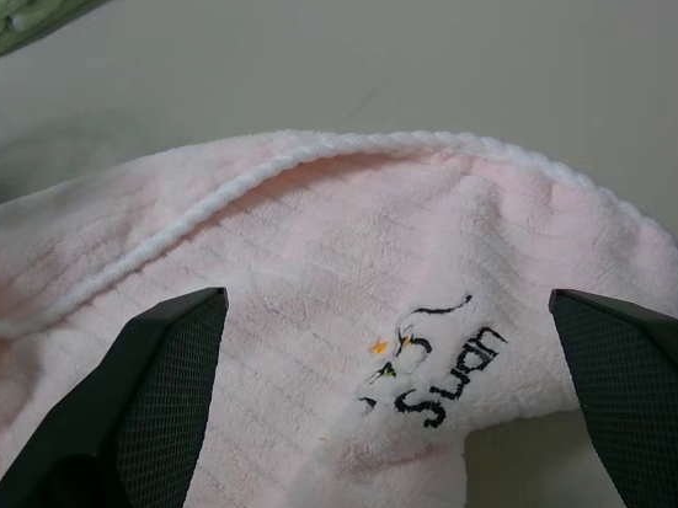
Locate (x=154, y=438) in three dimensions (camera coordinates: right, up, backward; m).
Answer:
(-0.025, -0.025, -0.067)

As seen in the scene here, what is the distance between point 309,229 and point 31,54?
33.6 centimetres

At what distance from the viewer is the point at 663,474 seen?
0.223 ft

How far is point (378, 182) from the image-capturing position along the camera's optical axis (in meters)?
0.20

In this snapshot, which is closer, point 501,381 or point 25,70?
point 501,381

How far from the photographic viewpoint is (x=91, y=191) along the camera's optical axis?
23.8cm

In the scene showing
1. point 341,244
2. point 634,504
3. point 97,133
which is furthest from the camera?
point 97,133

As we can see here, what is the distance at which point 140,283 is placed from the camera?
0.21 m

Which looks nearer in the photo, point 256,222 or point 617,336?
point 617,336

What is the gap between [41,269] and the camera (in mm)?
217

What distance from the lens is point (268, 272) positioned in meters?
0.19

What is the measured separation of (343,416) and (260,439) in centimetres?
3.8

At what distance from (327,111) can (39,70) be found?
0.26m

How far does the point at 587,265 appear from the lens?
0.515 feet

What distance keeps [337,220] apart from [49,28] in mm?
367

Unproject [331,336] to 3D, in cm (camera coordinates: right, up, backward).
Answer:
(-0.3, -2.9, -17.3)

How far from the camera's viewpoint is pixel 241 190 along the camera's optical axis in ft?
0.69

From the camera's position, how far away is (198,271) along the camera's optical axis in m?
0.20

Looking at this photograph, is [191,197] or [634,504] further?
[191,197]

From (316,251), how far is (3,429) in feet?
0.45

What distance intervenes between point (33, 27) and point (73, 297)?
1.041 feet

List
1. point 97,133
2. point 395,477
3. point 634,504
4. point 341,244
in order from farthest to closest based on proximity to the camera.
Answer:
point 97,133 > point 341,244 > point 395,477 > point 634,504

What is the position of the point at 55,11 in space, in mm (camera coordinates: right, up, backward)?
(-240, 206, -408)
